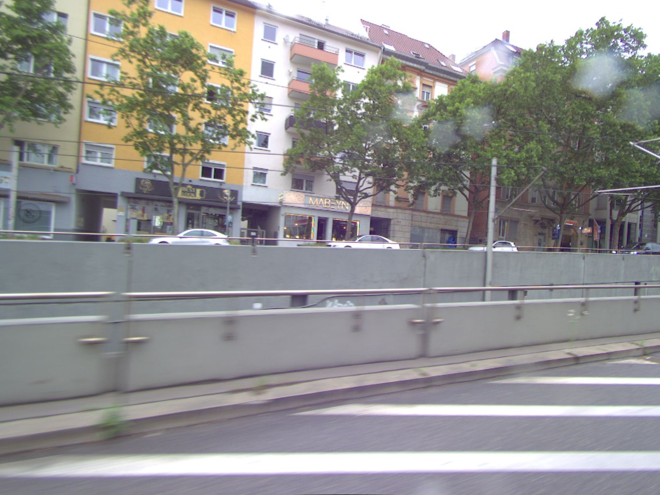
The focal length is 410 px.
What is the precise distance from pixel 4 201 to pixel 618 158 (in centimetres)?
4486

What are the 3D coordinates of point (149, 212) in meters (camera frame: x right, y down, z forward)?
(-14.43, -2.72, 33.28)

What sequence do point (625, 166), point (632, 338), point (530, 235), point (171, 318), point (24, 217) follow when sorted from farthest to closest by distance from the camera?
point (530, 235)
point (625, 166)
point (24, 217)
point (171, 318)
point (632, 338)

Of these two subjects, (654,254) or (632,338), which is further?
(654,254)

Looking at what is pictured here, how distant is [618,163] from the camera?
117 ft

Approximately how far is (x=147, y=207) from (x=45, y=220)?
7339 millimetres

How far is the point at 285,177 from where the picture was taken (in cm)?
3297

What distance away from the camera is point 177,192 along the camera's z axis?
29862mm

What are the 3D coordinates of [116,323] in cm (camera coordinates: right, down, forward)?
(-570, 195, 1112)

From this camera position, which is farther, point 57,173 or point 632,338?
point 57,173

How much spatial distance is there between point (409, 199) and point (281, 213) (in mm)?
12550

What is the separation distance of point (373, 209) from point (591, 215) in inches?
1261

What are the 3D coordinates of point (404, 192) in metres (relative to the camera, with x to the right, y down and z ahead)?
(6.91, -4.93, 37.30)

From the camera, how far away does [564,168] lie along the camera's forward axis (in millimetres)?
32331

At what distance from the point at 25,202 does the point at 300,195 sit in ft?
59.7

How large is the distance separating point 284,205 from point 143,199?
1019cm

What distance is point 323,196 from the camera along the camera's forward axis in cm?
3414

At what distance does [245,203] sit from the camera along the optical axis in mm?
36233

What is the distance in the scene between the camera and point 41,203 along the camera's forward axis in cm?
2699

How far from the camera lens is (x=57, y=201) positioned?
89.3 ft

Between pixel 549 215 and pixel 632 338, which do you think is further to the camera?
pixel 549 215

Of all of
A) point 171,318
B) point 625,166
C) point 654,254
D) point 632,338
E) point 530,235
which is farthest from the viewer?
point 530,235

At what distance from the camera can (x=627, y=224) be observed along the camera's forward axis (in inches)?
2038
